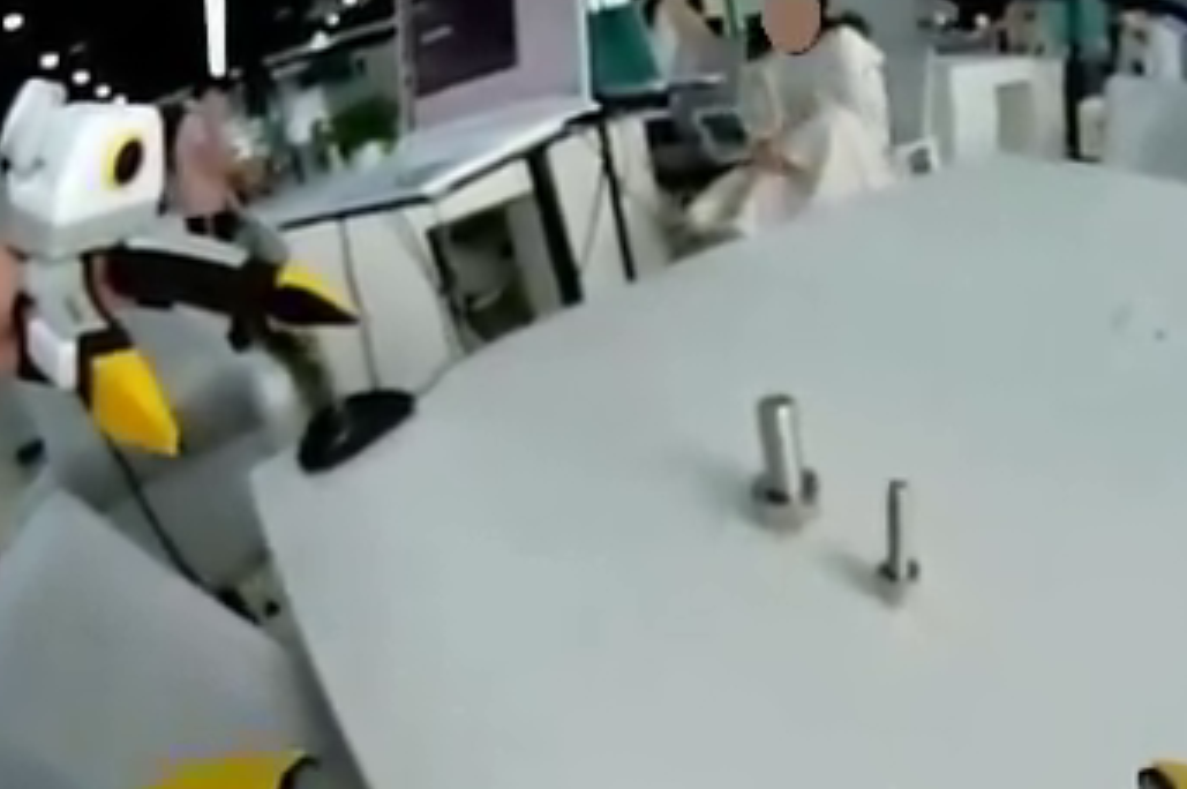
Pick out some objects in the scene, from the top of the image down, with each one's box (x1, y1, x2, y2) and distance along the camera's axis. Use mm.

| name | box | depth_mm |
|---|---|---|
| white cabinet | [924, 52, 1069, 159] | 3069 |
| green potted plant | [329, 93, 398, 159] | 2880 |
| metal bolt | [751, 394, 820, 529] | 365 |
| metal bolt | [879, 481, 921, 602] | 314 |

